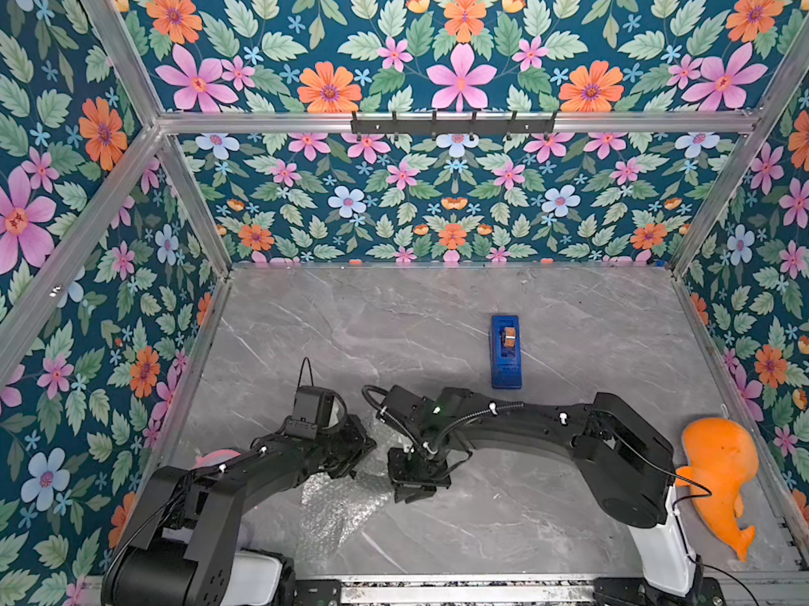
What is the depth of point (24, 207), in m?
0.671
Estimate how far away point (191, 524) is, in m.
0.485
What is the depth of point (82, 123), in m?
0.781
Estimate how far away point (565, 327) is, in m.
1.103
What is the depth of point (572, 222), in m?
1.175
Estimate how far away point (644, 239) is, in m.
1.208
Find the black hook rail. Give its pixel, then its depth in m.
(434, 125), 0.936 m
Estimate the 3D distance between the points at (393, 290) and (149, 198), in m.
0.552
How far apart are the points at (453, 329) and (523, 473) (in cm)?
35.4
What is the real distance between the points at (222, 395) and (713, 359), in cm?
109.8
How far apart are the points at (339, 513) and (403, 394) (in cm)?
28.2
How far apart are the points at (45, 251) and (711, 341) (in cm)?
132.5
